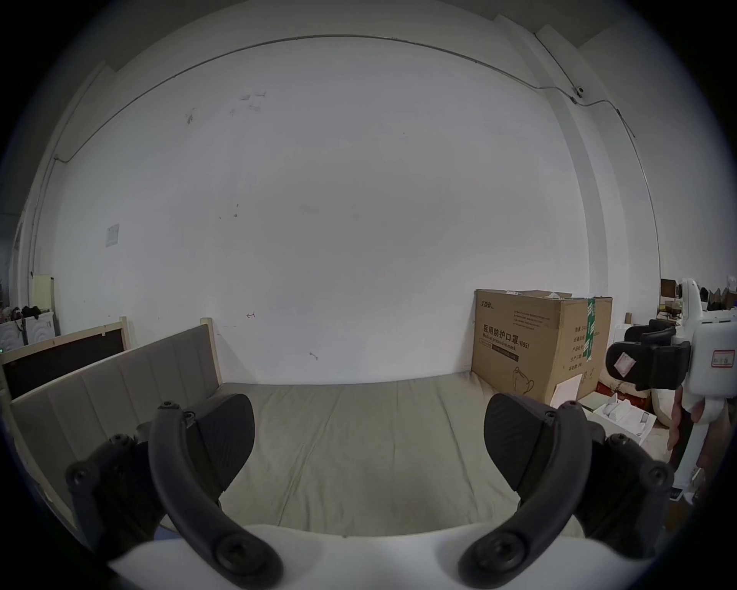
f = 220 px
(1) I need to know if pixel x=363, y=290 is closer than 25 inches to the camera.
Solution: Nope
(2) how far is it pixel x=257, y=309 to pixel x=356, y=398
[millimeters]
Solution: Roughly 678 millimeters
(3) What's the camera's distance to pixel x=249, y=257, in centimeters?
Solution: Roughly 103.0 centimeters
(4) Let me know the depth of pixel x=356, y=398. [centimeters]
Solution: Roughly 97.0 centimeters
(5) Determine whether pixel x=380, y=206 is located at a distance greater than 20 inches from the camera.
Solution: Yep
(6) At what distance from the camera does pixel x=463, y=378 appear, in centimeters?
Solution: Roughly 111.0 centimeters
